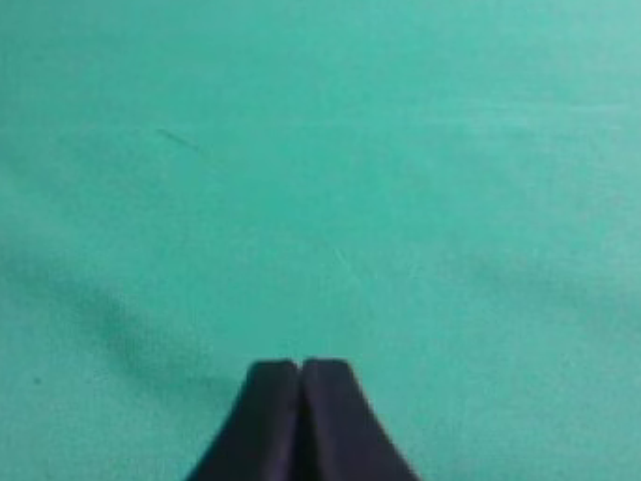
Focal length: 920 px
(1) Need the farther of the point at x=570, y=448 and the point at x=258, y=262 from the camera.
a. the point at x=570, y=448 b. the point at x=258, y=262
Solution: b. the point at x=258, y=262
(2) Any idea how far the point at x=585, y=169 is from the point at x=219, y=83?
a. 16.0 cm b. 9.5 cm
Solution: a. 16.0 cm
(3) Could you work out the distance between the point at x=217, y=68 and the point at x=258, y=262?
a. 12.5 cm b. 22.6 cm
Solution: a. 12.5 cm
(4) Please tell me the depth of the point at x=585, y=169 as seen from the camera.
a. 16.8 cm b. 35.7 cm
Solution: b. 35.7 cm
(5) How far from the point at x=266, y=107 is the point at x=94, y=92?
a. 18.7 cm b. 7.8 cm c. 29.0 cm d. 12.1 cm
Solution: b. 7.8 cm
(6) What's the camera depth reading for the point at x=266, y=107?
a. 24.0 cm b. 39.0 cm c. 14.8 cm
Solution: b. 39.0 cm
